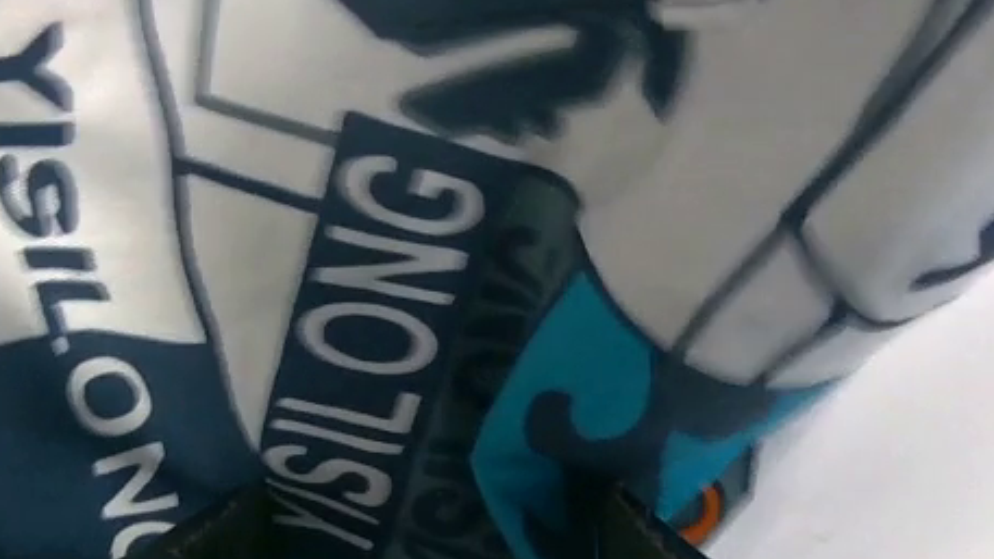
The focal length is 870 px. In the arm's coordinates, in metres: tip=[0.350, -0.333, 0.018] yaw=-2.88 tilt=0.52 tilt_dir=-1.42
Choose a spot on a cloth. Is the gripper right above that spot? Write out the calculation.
Cloth: at (423, 201)
Spot straight below the gripper: (429, 488)
Error right in the image ≈ -0.001 m
Error up in the image ≈ 0.051 m
Image right, in the arm's axes = (cos(yaw), sin(yaw)) = (cos(-2.88), sin(-2.88)) = (-0.966, -0.259)
Image up, in the arm's axes = (-sin(yaw), cos(yaw)) = (0.259, -0.966)
Move = error right × image right + error up × image up = -0.001 × (-0.966, -0.259) + 0.051 × (0.259, -0.966) = (0.014, -0.049) m
Target = tip + move = (0.350, -0.333) + (0.014, -0.049) = (0.364, -0.382) m
Distance to move = √(0.014² + (-0.049)²) = 0.051 m
Lined up (within 0.02 m)? 0.051 ≥ 0.02, so no
